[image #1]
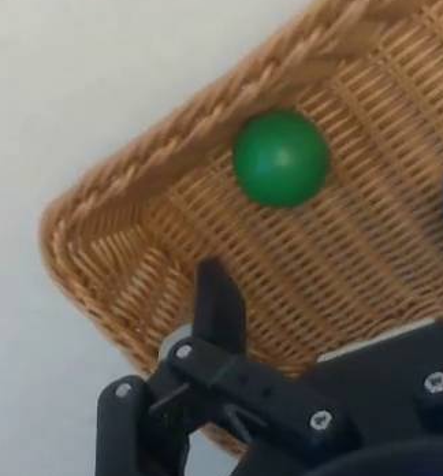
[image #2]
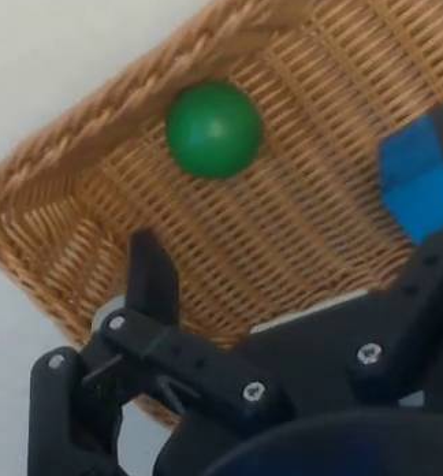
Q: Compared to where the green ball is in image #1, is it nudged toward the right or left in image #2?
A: Left
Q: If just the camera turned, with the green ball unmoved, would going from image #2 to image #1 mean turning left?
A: Yes
